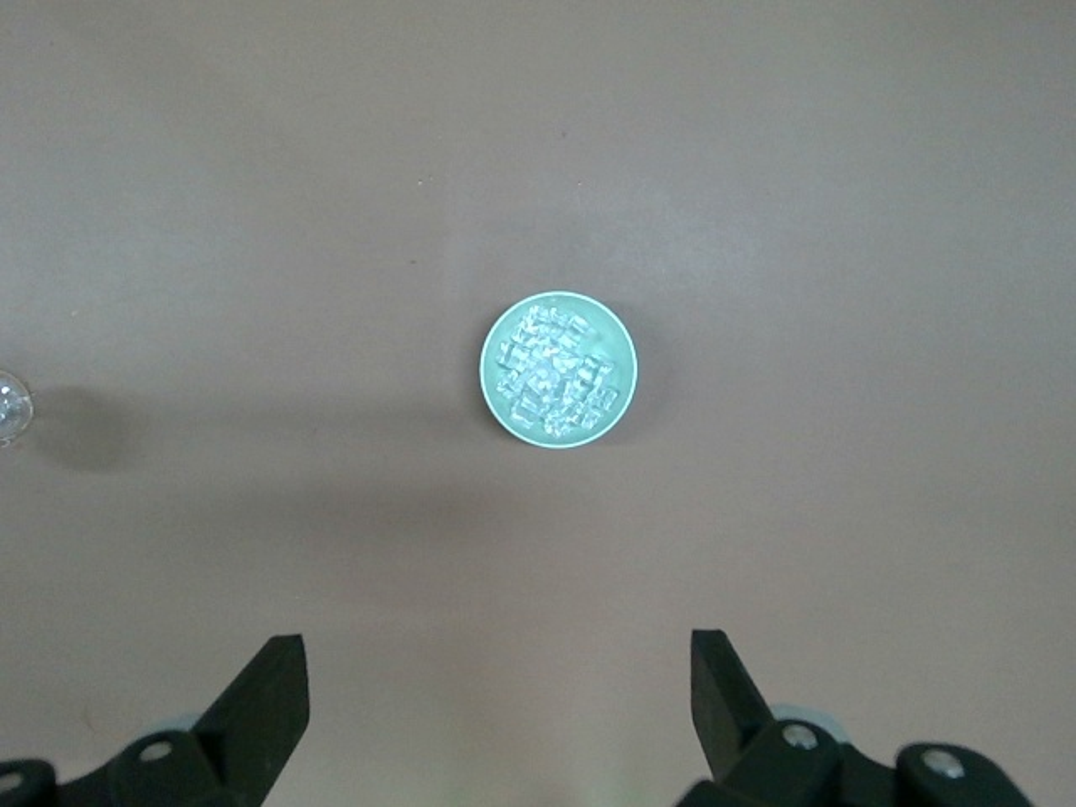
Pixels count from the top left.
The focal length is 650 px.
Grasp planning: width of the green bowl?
Roughly 13.6 cm
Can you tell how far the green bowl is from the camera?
Roughly 58.7 cm
